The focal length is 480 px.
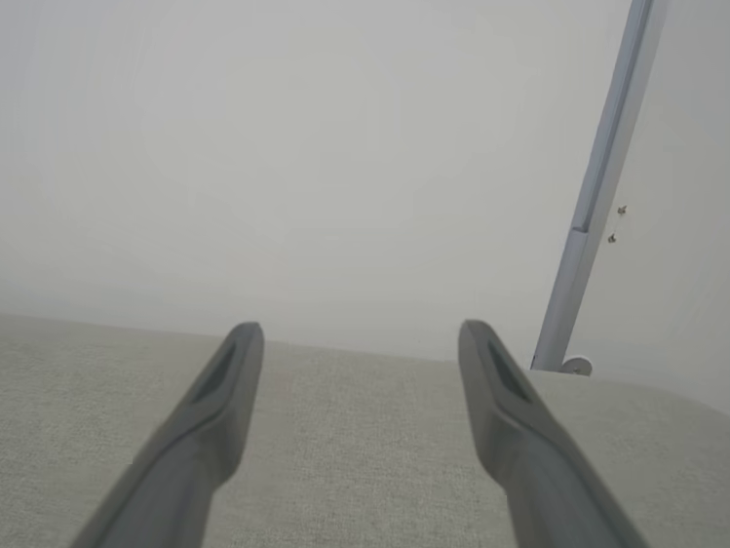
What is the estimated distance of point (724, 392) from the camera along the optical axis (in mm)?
672

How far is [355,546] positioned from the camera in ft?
0.881

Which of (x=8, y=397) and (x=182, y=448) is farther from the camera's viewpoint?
(x=8, y=397)

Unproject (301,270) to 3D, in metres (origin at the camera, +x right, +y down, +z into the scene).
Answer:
(-0.080, -0.005, 0.601)

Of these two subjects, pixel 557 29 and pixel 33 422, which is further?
pixel 557 29

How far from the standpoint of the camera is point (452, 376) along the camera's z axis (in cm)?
43.2

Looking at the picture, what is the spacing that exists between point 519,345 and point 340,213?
0.290 metres

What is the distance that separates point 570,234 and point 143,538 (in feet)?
1.969

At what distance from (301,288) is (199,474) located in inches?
20.89

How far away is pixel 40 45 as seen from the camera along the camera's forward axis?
50.2cm

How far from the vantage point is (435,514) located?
0.295 meters

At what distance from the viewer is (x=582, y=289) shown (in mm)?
614

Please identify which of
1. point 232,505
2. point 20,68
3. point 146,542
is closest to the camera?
point 146,542

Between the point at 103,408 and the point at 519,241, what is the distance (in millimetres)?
471

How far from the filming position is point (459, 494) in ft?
1.021

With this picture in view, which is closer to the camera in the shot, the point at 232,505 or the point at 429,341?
the point at 232,505

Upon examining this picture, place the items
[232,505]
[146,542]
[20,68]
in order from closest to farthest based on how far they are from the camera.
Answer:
[146,542] → [232,505] → [20,68]

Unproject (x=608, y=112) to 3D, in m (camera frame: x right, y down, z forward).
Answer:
(0.275, -0.183, 0.543)

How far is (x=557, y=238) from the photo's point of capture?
0.592 meters

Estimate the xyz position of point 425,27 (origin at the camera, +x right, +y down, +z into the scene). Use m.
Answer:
(0.065, -0.265, 0.507)

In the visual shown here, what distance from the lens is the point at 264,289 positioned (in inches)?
23.95

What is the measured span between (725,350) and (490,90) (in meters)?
0.471

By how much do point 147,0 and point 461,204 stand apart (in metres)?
0.415
